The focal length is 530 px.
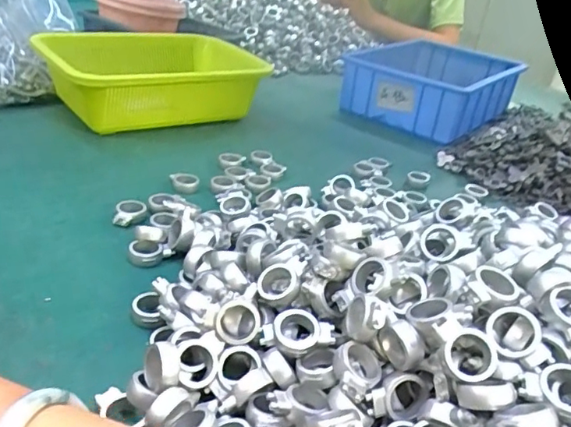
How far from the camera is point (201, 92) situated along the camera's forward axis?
0.641 m

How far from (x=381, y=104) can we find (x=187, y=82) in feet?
0.986

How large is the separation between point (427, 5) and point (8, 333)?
4.241 feet

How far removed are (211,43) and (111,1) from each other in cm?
20.6

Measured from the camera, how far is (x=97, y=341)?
1.085 feet

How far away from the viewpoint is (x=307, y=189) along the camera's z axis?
1.681 feet

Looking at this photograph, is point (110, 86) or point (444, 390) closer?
point (444, 390)

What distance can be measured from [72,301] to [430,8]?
1234 millimetres

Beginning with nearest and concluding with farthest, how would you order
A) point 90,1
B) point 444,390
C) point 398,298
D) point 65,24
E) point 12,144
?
1. point 444,390
2. point 398,298
3. point 12,144
4. point 65,24
5. point 90,1

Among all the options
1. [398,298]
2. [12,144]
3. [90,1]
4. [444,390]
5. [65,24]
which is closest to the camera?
[444,390]

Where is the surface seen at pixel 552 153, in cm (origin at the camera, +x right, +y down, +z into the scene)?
(31.0, -7.0, 61.2)

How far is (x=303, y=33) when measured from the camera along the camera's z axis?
1037 millimetres

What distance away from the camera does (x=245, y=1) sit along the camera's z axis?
1.094 metres

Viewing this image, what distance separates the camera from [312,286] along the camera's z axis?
12.43 inches

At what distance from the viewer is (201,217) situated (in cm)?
42.9

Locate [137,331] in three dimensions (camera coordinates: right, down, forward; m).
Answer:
(-0.095, 0.076, 0.339)

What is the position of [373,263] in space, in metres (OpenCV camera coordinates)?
(0.053, 0.030, 0.317)

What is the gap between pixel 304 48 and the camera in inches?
39.95

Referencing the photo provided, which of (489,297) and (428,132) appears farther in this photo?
(428,132)

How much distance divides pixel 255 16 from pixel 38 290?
82.4 centimetres

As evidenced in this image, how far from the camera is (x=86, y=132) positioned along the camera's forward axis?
61.9cm

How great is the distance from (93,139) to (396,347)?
443 mm

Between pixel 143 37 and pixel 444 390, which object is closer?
pixel 444 390
